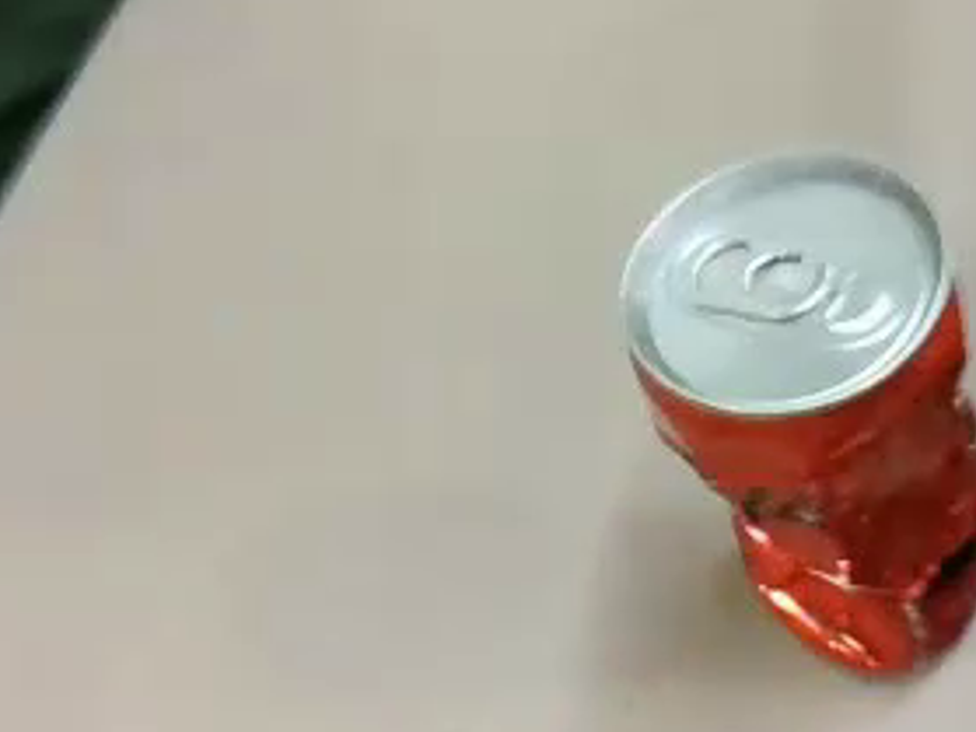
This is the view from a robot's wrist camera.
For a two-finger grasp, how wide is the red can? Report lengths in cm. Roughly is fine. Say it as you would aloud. Five centimetres.
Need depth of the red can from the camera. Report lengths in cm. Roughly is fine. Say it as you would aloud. Eighteen centimetres.
